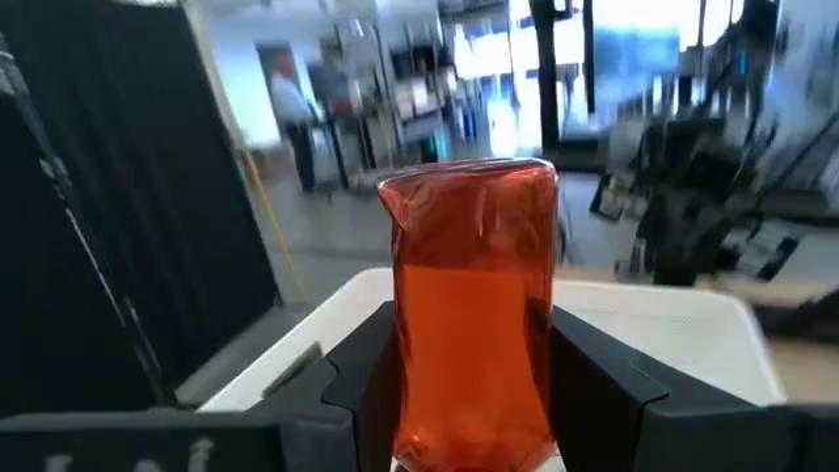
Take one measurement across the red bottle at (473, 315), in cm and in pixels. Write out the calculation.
Physical size ≈ 3.0 cm
Endpoints: (398, 318), (549, 314)
Apparent size = √((549 − 398)² + (318 − 314)²) = 151 px
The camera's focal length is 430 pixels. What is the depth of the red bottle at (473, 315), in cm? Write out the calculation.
Depth = focal length × physical size ÷ apparent size = 430 × 3.0 ÷ 151 = 8.5 cm
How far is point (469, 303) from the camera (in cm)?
8.4
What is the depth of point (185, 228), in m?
1.930
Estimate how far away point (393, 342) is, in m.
0.084
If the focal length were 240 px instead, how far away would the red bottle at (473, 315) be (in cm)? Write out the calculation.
Depth = focal length × physical size ÷ apparent size = 240 × 3.0 ÷ 151 = 4.8 cm
